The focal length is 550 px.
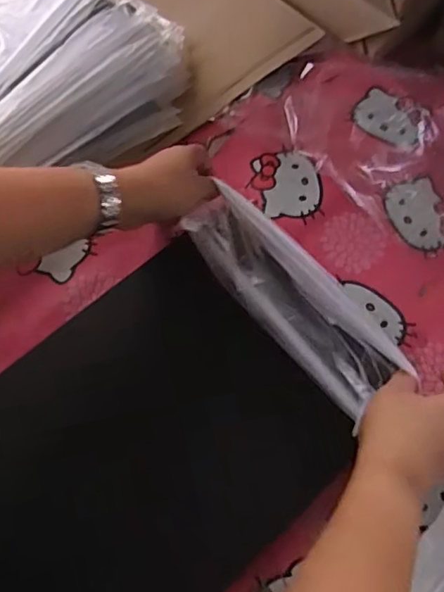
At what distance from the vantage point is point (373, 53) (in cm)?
65.2

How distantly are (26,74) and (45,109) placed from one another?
0.037m

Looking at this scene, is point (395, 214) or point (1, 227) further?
point (395, 214)

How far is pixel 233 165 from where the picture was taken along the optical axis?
0.593m

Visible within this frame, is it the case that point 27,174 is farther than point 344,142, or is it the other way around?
point 344,142

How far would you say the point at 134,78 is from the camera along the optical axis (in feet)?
1.877

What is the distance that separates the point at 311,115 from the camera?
0.624 meters

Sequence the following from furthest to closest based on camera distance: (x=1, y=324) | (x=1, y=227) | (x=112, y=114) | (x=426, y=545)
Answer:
(x=112, y=114), (x=1, y=324), (x=426, y=545), (x=1, y=227)

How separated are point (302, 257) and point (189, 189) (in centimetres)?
11.8

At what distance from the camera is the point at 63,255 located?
1.718 ft

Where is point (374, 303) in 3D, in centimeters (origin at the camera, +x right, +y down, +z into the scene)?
(14.2, 0.7, 54.6)

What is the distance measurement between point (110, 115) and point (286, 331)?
29.0 centimetres

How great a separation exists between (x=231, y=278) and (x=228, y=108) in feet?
0.755

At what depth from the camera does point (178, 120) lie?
1.969ft

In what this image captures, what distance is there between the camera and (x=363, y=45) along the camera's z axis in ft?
2.135

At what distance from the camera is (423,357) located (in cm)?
53.1

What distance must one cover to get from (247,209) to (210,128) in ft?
0.488

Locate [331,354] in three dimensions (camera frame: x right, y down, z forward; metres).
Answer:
(0.091, 0.050, 0.484)

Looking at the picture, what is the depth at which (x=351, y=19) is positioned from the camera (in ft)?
2.106

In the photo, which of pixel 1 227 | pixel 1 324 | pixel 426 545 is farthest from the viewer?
pixel 1 324

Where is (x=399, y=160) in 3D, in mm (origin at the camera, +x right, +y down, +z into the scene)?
(183, -143, 611)

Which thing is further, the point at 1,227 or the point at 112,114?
the point at 112,114

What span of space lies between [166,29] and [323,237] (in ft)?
0.935
